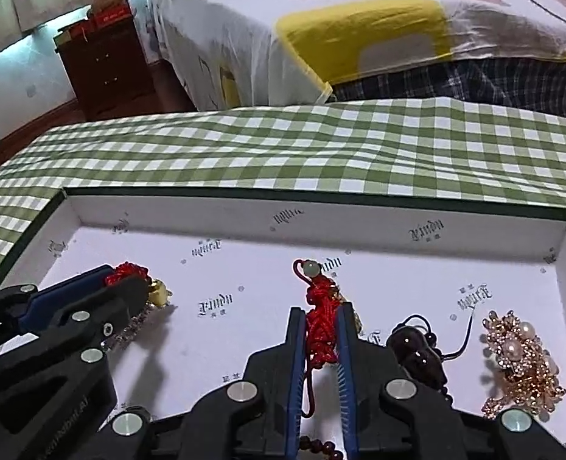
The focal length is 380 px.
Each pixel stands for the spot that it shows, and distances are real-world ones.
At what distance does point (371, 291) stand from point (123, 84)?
206.2 centimetres

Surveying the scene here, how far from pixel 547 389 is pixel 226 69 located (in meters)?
0.564

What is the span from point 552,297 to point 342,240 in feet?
0.376

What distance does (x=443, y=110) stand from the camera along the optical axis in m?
0.306

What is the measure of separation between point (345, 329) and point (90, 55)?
208.0cm

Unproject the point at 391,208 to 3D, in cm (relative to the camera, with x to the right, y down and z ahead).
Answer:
(5.2, -1.0, 17.4)

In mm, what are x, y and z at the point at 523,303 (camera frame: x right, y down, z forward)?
(113, 35, 148)

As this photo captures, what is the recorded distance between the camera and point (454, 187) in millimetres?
202

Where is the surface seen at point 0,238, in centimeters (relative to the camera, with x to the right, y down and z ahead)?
(-27.2, 0.9, 28.2)

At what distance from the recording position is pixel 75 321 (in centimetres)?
11.1

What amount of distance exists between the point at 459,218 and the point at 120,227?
21.6 centimetres

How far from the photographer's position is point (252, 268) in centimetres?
19.8

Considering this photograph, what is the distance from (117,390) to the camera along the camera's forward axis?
158 millimetres

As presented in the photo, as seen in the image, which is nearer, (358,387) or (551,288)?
(358,387)

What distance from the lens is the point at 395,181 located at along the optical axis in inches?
8.35

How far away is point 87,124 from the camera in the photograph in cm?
49.1

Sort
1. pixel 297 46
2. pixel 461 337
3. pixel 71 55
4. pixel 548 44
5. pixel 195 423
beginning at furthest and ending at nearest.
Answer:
pixel 71 55 → pixel 548 44 → pixel 297 46 → pixel 461 337 → pixel 195 423

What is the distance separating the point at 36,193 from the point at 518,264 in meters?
0.410

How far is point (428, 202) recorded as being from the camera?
165 millimetres

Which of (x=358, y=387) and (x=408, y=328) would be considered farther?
(x=408, y=328)

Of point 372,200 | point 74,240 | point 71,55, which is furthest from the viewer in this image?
point 71,55

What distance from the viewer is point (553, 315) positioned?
139 millimetres

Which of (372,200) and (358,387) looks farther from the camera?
(372,200)
